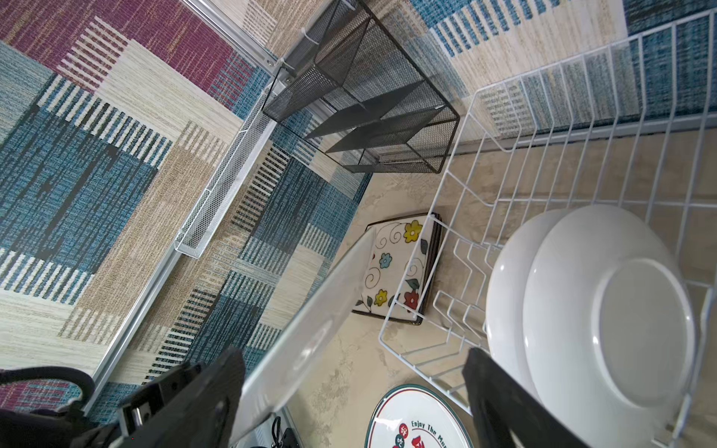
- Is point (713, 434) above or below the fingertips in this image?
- Below.
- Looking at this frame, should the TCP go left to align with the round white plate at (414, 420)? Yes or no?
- No.
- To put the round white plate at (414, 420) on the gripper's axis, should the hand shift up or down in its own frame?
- Down.
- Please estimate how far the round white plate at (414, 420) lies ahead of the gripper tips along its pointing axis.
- ~6.6 in.
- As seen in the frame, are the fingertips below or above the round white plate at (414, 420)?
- Above.
